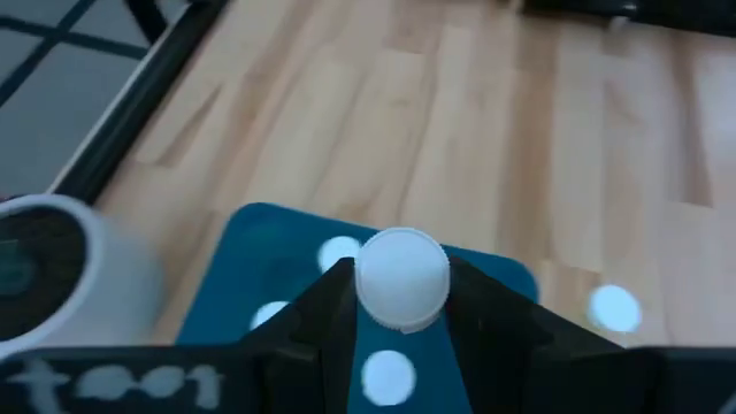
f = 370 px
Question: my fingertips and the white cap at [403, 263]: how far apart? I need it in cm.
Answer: 1.1 cm

